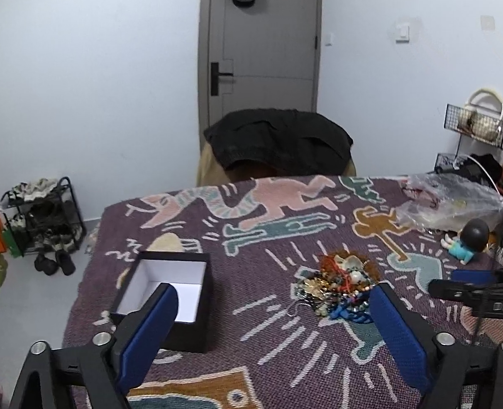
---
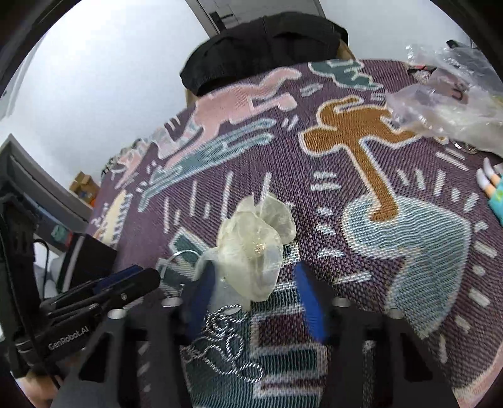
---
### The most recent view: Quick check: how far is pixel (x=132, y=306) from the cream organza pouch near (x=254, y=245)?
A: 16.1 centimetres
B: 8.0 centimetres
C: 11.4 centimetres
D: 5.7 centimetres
A

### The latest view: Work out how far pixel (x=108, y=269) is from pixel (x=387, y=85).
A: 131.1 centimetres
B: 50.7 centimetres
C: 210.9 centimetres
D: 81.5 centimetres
B

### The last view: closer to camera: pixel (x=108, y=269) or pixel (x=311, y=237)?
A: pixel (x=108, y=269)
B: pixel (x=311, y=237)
B

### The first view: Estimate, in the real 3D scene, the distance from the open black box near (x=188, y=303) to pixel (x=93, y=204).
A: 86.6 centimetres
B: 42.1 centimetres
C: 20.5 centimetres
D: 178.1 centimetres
D

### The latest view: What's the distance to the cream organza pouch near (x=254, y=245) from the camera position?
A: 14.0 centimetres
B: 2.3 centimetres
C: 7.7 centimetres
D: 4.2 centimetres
A

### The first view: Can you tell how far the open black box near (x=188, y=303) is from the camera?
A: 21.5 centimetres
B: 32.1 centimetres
B

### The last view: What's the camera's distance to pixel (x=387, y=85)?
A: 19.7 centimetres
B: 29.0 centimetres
A

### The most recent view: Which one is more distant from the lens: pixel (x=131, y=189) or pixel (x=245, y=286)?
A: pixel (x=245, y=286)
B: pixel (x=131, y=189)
B

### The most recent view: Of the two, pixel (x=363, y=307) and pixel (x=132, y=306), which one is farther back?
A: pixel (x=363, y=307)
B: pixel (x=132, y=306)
B

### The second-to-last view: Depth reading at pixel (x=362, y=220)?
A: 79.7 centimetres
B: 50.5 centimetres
B

